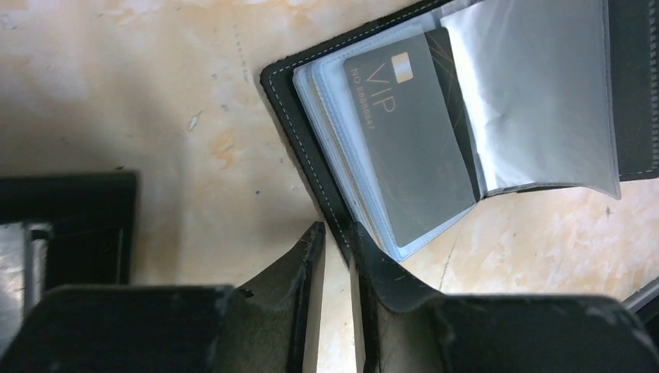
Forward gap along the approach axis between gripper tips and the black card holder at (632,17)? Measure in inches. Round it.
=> 2 inches
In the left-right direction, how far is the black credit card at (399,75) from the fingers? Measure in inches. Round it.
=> 1 inch to the right
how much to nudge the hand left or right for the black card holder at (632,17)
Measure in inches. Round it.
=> 4 inches to the right
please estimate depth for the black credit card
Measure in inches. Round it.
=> 5 inches
